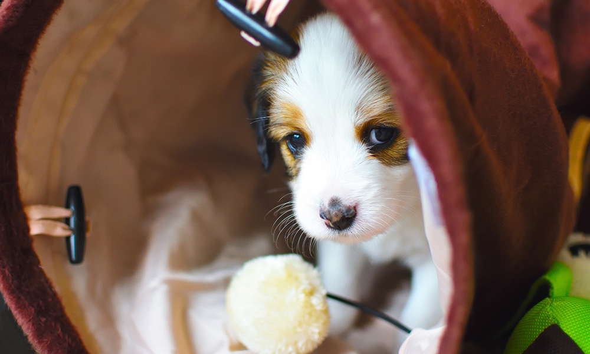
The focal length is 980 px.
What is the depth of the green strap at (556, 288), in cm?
46.8
